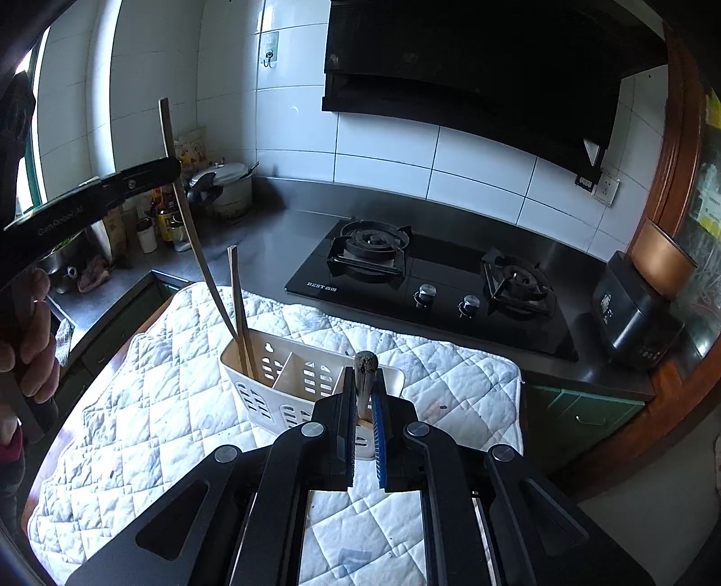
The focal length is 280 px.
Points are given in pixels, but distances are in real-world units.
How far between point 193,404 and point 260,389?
200mm

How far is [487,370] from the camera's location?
18.10 inches

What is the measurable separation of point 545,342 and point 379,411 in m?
0.653

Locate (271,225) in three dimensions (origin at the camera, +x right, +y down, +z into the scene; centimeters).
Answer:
(-29.5, -27.3, 87.2)

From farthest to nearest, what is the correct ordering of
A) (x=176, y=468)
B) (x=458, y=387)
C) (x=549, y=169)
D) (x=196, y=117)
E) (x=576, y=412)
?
(x=196, y=117), (x=549, y=169), (x=576, y=412), (x=458, y=387), (x=176, y=468)

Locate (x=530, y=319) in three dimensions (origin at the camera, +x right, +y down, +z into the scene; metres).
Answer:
(0.441, 0.032, 0.619)

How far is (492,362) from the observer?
47.4 cm

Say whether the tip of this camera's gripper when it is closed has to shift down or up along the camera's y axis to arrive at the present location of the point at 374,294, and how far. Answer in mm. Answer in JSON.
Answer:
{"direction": "up", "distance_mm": 66}

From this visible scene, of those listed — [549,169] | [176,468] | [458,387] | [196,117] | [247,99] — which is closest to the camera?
[176,468]

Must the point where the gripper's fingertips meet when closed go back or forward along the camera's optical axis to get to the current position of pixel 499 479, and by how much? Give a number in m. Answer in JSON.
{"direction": "back", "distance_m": 0.074}

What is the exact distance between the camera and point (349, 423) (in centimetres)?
8.2

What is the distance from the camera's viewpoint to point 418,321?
0.584 metres

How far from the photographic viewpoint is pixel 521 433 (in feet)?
1.176

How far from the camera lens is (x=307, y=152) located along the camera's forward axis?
862mm

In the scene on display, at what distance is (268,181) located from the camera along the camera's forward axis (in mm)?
935

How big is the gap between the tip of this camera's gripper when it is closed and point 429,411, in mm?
315

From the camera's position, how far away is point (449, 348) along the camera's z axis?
0.498 metres

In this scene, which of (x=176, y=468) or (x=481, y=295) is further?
(x=481, y=295)

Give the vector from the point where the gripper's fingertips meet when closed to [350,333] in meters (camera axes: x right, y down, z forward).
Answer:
(-0.017, 0.012, 0.378)

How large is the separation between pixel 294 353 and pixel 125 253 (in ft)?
2.810

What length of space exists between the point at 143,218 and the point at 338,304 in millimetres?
717

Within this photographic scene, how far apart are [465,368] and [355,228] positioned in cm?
50.6

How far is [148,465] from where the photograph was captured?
26.4 centimetres

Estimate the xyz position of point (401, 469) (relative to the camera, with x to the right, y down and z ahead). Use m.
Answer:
(0.012, 0.046, 0.069)

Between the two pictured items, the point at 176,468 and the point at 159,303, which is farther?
the point at 159,303

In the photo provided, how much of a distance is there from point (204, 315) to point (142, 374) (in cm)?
18.1

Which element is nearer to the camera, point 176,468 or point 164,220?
point 176,468
